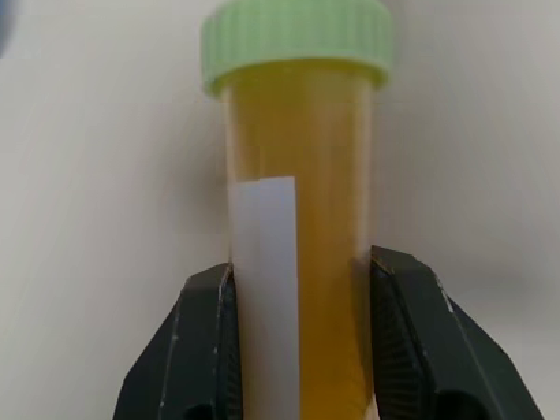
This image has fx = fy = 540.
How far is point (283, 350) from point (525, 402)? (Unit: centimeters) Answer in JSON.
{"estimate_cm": 3.5}
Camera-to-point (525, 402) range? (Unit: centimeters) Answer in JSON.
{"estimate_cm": 6.4}
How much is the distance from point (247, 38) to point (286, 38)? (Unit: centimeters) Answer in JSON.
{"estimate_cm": 0.6}
